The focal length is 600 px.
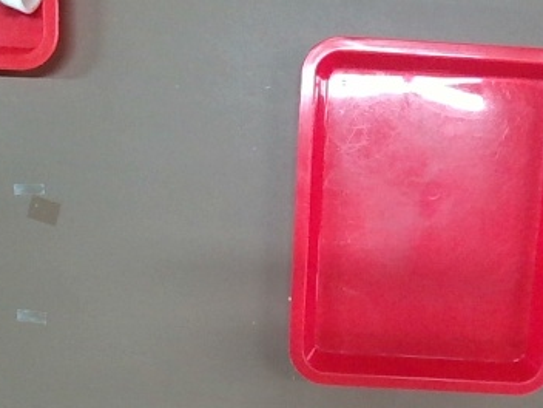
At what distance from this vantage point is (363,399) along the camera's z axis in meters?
0.605

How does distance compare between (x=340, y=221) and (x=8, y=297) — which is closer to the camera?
(x=340, y=221)

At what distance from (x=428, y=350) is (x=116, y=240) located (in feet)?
1.098

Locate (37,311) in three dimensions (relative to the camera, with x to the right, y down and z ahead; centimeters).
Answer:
(-23.8, 11.1, 64.3)

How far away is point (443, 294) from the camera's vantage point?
582 mm

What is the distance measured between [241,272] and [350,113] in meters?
0.192

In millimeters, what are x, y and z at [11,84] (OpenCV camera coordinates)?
(-249, -115, 622)

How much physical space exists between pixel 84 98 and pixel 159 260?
174mm

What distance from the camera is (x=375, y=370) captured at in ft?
1.897

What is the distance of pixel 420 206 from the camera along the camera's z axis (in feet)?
1.893

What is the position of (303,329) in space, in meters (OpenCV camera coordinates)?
(0.031, 0.123, 0.578)

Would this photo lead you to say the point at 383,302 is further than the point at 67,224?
No

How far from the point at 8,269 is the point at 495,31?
539 mm

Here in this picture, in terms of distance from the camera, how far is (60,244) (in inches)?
24.91

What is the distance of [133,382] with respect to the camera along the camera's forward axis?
2.091ft

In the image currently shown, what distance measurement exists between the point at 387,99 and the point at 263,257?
0.198 metres

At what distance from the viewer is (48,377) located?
2.128ft

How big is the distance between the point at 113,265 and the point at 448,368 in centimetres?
35.4

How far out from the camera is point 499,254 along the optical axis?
0.571 metres

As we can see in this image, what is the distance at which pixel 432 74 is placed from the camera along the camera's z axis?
0.562 metres

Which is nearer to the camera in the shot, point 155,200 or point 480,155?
point 480,155
